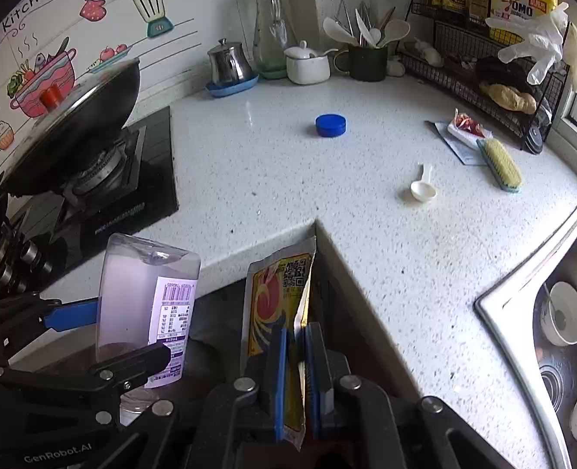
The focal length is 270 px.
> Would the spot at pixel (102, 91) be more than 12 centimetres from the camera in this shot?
Yep
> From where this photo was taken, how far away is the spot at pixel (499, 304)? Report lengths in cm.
17.6 centimetres
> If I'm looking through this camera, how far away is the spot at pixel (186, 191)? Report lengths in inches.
12.8 inches
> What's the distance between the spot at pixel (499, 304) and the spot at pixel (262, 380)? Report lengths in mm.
225 millimetres
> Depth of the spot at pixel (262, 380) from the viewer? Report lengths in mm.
74 millimetres
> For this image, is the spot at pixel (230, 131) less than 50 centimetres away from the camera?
Yep
